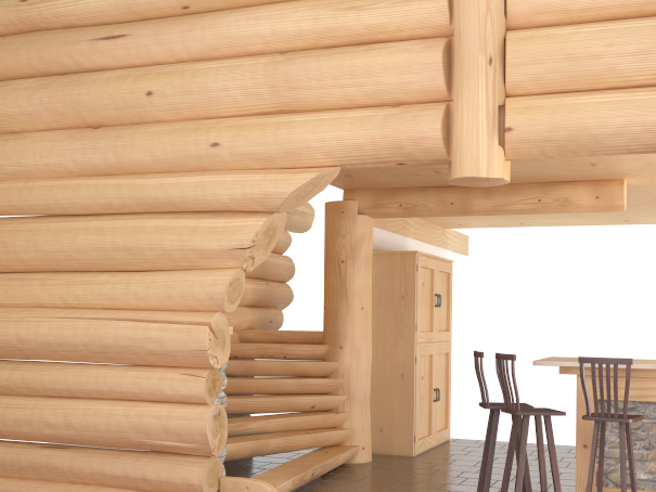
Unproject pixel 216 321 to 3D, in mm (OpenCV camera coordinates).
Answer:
(-898, 605, 7678)

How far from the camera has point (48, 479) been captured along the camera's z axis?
8.03 meters

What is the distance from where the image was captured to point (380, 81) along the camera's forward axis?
7248 mm

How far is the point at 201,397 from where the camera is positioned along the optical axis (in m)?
7.53

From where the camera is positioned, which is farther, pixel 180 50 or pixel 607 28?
pixel 180 50

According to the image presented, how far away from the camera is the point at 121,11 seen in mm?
8174

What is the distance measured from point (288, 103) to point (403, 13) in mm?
1096

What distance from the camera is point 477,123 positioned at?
6.85 meters

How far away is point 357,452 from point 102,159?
442cm

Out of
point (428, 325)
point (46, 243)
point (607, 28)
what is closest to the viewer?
point (607, 28)

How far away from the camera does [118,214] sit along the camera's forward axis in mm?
8170

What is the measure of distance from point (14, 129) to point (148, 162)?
4.88 feet

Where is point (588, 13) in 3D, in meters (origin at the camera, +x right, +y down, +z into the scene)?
(1.80, -1.61, 6.87)

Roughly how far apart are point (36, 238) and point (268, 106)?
2374mm

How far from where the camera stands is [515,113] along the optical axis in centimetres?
685

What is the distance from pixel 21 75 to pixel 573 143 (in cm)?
485

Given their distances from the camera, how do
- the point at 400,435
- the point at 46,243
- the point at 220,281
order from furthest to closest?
1. the point at 400,435
2. the point at 46,243
3. the point at 220,281

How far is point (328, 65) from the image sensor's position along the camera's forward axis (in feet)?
24.2

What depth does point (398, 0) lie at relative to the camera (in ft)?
23.9

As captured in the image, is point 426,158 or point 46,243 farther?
point 46,243

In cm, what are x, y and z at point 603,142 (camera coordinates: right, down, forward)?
(187, -70, 669)

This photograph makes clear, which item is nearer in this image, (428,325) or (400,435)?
(400,435)

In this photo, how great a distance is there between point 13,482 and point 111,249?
2.20m
